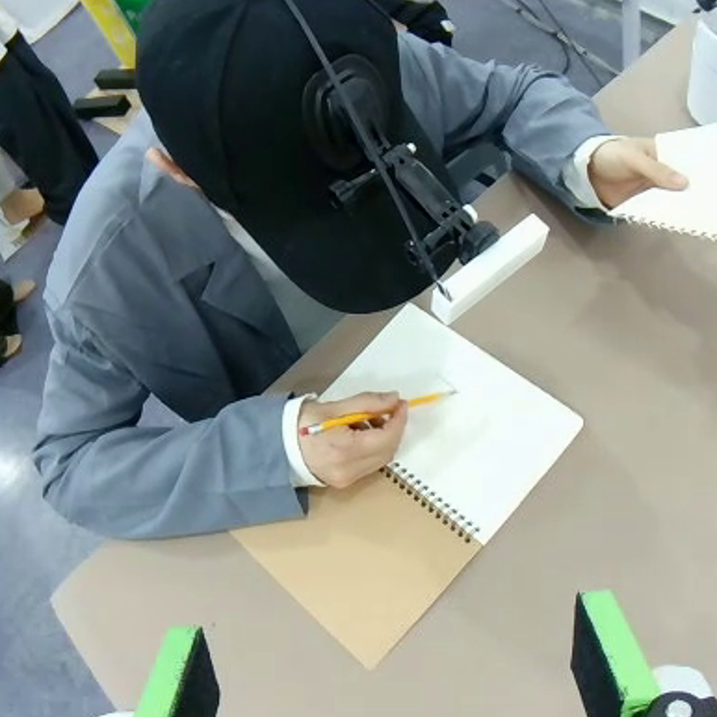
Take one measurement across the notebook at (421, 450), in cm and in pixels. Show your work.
Real span ~ 27.7 cm
Edges: (291, 594), (500, 364)
Span in the image = sqrt((500 - 291)**2 + (594 - 364)**2) = 311 px
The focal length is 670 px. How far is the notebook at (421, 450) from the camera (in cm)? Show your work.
Distance = focal length * real span / span in the image = 670 * 27.7 / 311 = 59.7 cm
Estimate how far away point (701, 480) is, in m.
0.51
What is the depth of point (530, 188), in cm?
66.7
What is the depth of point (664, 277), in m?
0.59
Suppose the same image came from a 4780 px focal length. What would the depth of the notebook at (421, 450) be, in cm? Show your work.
Distance = focal length * real span / span in the image = 4780 * 27.7 / 311 = 425.7 cm
